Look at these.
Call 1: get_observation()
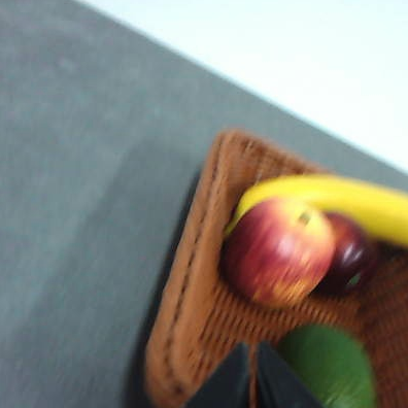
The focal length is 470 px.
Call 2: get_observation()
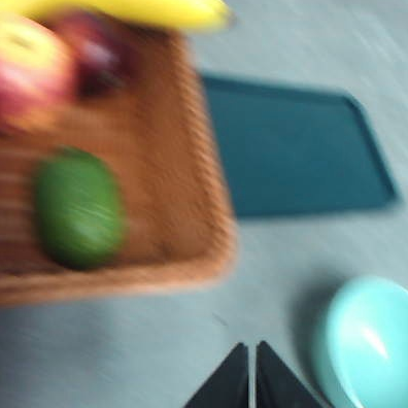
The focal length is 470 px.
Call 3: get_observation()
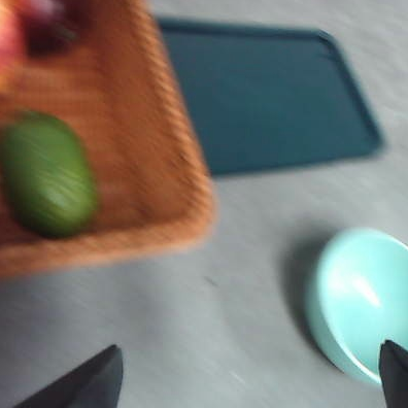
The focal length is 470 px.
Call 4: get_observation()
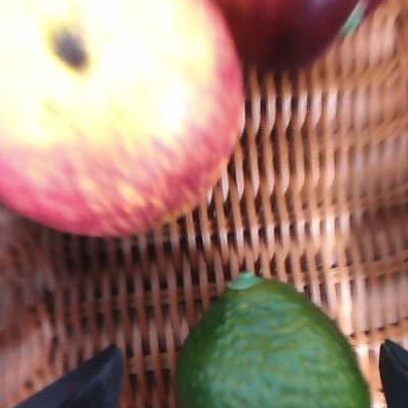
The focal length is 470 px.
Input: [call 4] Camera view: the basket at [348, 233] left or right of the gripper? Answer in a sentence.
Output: Measured against the claw, the basket at [348, 233] lies right.
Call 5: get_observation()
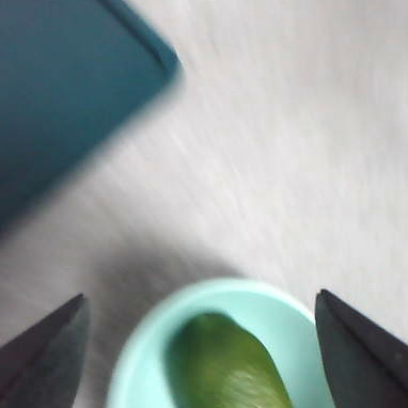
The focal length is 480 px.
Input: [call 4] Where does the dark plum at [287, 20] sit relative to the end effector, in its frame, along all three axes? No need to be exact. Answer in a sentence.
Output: Getting the fingertips onto the dark plum at [287, 20] requires moving 0.01 m to the right, 0.08 m up and 0.03 m forward.
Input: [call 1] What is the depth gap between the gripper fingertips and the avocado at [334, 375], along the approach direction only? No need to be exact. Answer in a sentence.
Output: Along the tool axis, the avocado at [334, 375] sits beyond the tool tip by 0.10 m.
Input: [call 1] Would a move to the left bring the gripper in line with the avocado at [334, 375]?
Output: no
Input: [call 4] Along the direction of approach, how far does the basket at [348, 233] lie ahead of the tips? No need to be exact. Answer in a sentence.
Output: The approach depth from the fingertips to the basket at [348, 233] is about 0.05 m.
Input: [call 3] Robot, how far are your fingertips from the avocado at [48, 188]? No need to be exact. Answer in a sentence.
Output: Measured at the fingertips, my distance to the avocado at [48, 188] is 0.20 m.
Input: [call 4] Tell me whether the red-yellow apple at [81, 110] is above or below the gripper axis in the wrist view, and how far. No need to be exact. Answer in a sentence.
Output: In the wrist view, the vertical jog that puts the tool tip in line with the red-yellow apple at [81, 110] is 0.06 m up.
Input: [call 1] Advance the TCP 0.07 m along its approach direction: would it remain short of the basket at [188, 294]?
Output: yes
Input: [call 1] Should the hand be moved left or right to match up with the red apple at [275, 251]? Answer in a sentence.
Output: In the photo, the red apple at [275, 251] is found to the right of the gripper.
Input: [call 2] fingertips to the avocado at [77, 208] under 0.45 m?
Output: yes
